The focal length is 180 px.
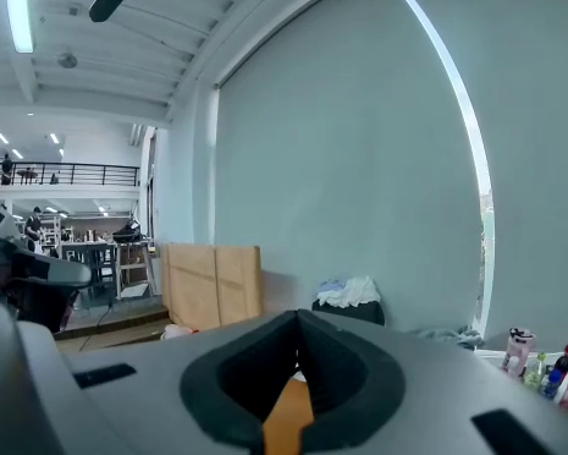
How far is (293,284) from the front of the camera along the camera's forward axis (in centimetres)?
100.3

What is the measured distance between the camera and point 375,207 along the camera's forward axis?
703 mm

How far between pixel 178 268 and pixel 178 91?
2043 mm

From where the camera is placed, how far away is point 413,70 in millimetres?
510

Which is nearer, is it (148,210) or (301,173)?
(301,173)

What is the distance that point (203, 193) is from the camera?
4.990 ft

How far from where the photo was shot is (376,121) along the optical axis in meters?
0.659

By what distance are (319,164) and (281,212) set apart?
0.340 m

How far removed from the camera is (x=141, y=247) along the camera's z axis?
7.390 feet

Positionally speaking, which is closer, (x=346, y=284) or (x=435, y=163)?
(x=435, y=163)

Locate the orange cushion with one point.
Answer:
[285, 433]

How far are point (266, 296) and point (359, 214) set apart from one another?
77.7cm

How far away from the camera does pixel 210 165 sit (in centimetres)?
156.8

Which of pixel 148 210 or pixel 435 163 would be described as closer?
pixel 435 163

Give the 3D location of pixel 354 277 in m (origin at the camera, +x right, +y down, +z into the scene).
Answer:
(0.315, 0.223, 0.777)

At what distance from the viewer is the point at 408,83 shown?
539 millimetres

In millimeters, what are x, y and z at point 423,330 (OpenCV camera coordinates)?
(541, 413, 562)

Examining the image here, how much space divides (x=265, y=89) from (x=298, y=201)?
2.793 ft
